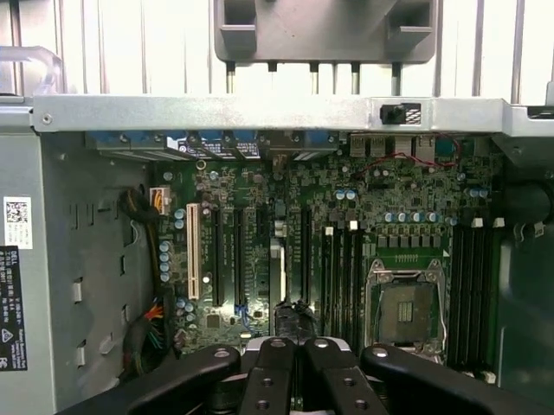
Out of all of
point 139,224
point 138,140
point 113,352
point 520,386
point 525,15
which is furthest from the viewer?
point 525,15

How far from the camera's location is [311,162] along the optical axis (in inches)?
12.23

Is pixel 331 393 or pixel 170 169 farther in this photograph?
pixel 170 169

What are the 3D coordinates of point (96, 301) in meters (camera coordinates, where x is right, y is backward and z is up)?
(-0.115, -0.217, -0.058)

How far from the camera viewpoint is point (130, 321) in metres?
0.266

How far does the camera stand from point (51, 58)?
0.188 meters

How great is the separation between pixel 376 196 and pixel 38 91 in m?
0.263

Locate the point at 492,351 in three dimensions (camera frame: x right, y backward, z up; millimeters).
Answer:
(209, -327, -136)

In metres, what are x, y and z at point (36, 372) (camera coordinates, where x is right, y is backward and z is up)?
(-0.122, -0.172, -0.082)

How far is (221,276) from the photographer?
12.36 inches

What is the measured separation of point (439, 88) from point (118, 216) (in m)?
0.311

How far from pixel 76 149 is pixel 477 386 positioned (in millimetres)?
211

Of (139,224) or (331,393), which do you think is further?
(139,224)

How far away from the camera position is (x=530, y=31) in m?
0.328

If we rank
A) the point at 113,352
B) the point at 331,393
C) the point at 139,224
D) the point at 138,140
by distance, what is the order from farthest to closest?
the point at 139,224 → the point at 113,352 → the point at 138,140 → the point at 331,393

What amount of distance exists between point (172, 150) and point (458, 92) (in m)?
0.280

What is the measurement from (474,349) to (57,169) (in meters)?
0.375

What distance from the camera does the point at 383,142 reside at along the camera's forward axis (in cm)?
29.4

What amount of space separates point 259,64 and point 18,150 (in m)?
0.223

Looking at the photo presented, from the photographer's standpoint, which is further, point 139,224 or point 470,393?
point 139,224

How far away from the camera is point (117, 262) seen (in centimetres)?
24.6

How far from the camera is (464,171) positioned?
315mm

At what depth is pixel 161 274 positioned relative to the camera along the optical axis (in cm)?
30.9
